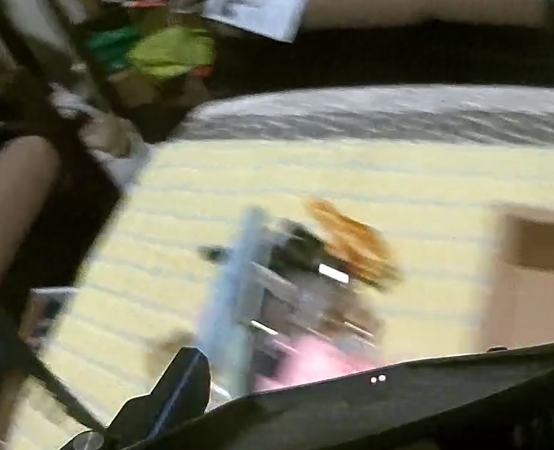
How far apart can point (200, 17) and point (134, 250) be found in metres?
0.91

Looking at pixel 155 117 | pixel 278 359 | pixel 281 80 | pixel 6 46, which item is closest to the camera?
pixel 278 359

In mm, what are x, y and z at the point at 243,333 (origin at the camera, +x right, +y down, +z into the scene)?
(-32, 98, 401)

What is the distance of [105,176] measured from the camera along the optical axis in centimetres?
114.5

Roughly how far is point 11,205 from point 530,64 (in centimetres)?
124.5

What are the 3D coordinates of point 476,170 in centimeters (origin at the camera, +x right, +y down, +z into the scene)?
(23.0, -6.5, 47.8)

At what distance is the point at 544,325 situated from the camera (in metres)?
0.34

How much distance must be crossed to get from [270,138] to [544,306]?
43.4 centimetres

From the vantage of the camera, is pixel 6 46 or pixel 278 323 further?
pixel 6 46

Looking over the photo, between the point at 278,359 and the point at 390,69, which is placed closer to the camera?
the point at 278,359

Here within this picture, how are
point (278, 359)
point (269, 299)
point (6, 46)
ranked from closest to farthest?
1. point (278, 359)
2. point (269, 299)
3. point (6, 46)

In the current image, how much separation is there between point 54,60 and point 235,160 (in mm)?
1288

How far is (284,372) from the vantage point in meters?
0.35

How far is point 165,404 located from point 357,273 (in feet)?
1.16

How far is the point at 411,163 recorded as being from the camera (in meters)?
0.52

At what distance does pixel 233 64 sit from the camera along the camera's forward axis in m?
1.32

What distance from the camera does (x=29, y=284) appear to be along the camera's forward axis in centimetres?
92.1

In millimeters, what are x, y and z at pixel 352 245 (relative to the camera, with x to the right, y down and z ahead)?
(74, 20, 433)

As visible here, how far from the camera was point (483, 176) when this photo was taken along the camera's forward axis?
47.0cm

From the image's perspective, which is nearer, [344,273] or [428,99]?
[344,273]

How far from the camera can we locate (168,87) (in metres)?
1.58

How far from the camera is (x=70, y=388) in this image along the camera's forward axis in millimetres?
479

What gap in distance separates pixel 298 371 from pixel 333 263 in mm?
120
